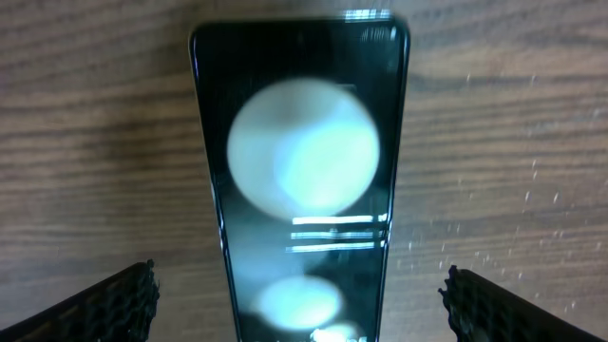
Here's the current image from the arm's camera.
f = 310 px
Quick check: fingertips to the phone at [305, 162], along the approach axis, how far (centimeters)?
3.8 centimeters
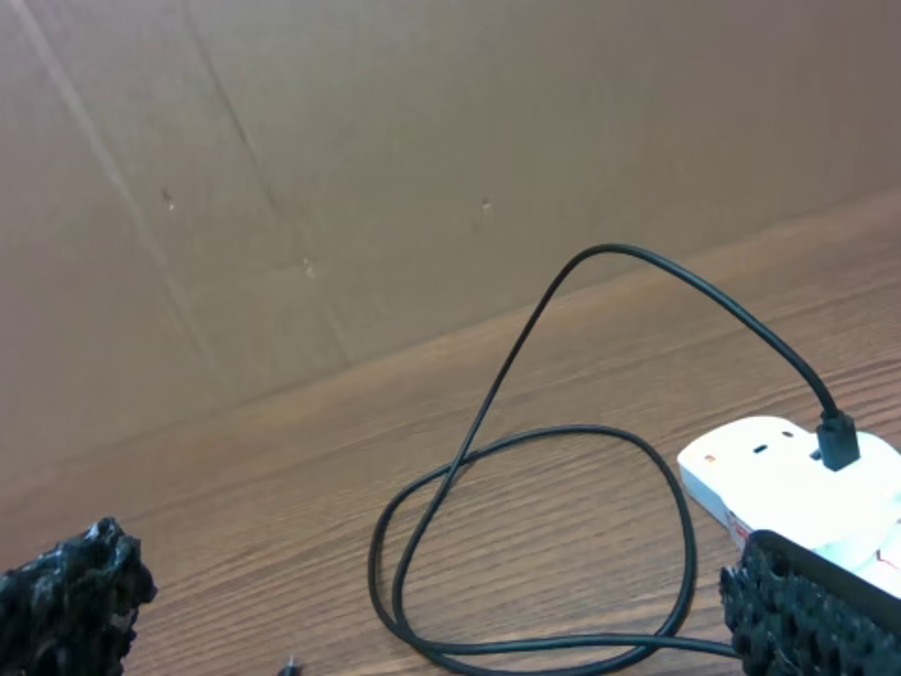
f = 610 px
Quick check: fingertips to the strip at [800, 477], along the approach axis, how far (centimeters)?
13.3 centimeters
